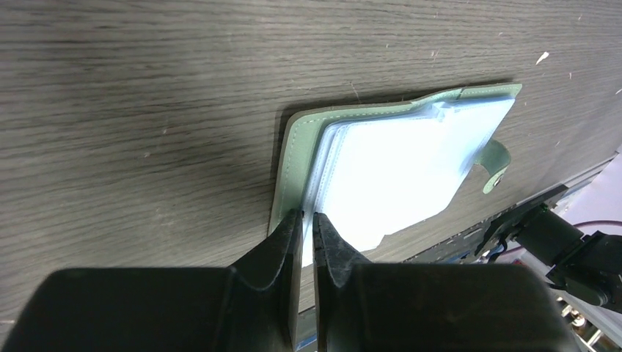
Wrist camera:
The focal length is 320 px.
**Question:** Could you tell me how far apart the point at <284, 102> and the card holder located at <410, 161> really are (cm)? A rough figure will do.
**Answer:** Around 9 cm, point to point.

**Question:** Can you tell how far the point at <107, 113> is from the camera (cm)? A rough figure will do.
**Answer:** It's about 8 cm away.

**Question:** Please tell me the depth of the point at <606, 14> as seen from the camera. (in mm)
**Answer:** Estimated at 201 mm.

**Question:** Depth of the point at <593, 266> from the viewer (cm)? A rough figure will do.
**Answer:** Approximately 36 cm.

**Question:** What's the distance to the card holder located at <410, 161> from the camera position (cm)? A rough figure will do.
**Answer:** The camera is 17 cm from the card holder located at <410, 161>.

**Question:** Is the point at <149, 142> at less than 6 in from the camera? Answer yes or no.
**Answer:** yes

